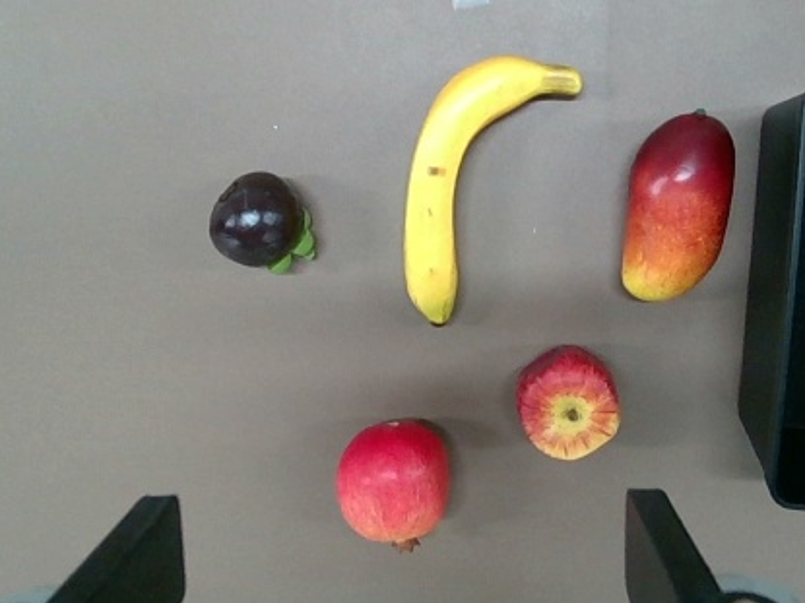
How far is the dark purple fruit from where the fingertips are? approx. 335 millimetres
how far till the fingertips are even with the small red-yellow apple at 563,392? approx. 298 millimetres
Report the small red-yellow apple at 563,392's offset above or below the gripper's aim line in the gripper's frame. 68 millimetres down
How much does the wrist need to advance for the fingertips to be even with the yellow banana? approx. 319 millimetres
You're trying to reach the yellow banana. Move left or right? right
